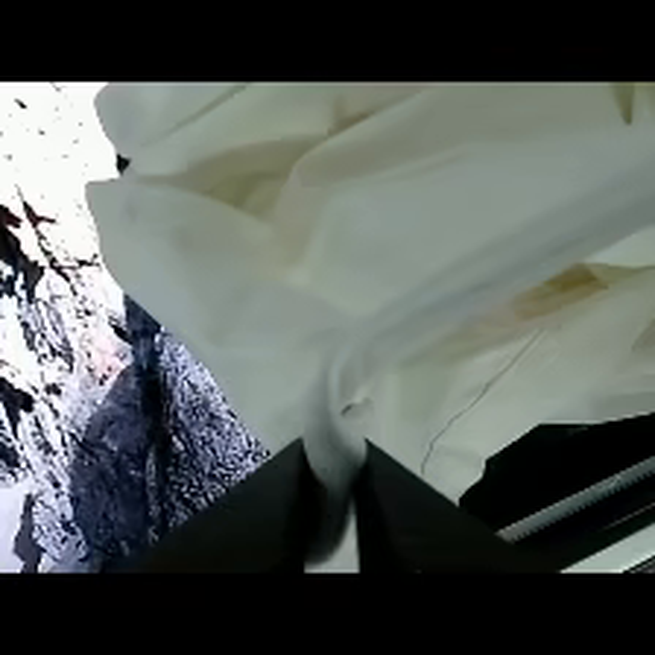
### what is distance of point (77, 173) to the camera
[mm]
Approx. 326mm.

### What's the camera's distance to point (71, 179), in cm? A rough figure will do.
Approx. 33cm.

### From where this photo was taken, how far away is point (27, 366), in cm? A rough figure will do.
Approx. 34cm.

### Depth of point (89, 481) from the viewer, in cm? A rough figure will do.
Approx. 37cm.

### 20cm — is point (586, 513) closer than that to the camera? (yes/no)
No.

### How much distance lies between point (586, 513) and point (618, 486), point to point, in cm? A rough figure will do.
Approx. 3cm.

